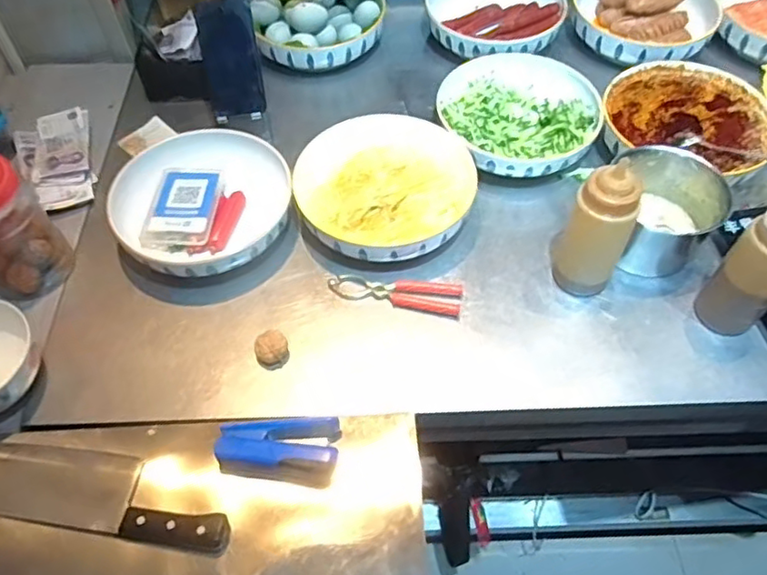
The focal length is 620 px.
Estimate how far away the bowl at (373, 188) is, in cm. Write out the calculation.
Edge pixels: (292, 188), (477, 188)
Real size ≈ 24.4 cm
Size in pixels = 477 - 292 = 185 px
Distance = focal length · real size / size in pixels = 620 · 24.4 / 185 = 81.8 cm
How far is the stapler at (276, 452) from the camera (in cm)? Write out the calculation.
Edge pixels: (214, 442), (337, 459)
Real size ≈ 12.5 cm
Size in pixels = √((337 - 214)² + (459 - 442)²) = 124 px
Distance = focal length · real size / size in pixels = 620 · 12.5 / 124 = 62.5 cm
